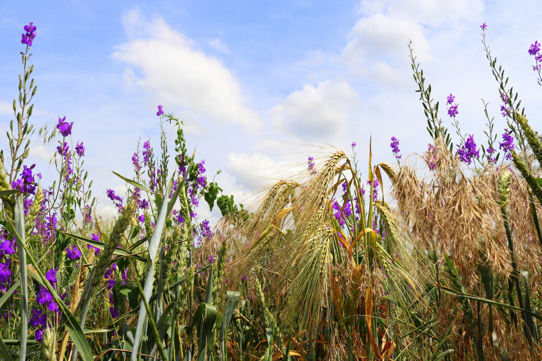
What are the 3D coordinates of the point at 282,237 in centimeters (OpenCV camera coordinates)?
(6, 30, 198)

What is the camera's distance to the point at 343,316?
5.40 ft

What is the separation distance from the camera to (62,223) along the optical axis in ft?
9.48

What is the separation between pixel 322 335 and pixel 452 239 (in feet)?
2.75

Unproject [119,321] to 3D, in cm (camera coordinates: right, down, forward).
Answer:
(-61, 57, 152)

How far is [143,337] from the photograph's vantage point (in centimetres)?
110

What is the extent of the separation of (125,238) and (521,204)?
5.68ft

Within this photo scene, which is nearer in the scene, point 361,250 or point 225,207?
point 361,250

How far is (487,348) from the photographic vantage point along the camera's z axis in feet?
4.95

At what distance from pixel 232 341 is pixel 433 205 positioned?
1.31 metres

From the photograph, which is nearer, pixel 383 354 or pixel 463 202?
pixel 463 202

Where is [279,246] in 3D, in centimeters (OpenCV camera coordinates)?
(5, 41, 233)

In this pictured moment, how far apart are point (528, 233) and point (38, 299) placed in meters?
1.88

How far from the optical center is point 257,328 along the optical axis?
1.98 metres

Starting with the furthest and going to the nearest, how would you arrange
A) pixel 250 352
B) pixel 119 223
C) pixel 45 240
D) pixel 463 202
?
pixel 45 240 > pixel 250 352 > pixel 463 202 > pixel 119 223

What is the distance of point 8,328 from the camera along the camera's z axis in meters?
1.52

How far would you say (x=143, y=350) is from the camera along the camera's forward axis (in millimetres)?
1170

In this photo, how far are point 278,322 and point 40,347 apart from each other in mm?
1127

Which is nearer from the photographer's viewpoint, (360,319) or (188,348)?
(188,348)

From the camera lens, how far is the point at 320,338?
183cm

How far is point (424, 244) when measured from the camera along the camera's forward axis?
1.42m

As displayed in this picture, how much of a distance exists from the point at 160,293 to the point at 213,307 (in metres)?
0.21

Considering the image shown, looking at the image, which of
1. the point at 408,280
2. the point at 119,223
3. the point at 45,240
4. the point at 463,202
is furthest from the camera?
the point at 45,240
